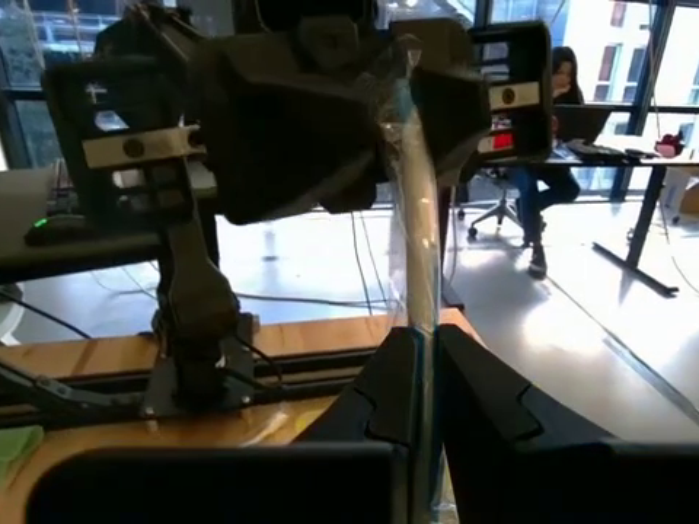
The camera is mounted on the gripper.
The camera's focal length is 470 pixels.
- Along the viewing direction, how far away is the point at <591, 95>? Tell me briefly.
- Roughly 375.1cm.
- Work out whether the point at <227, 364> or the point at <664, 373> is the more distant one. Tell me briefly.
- The point at <664, 373>, I'd say.
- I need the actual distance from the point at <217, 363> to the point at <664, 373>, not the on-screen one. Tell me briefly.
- Approximately 213.9cm.
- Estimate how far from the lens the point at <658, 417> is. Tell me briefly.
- I'd estimate 175.1cm.
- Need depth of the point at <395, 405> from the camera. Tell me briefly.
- 6.7cm.
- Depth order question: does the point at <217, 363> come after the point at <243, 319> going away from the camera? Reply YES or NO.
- NO
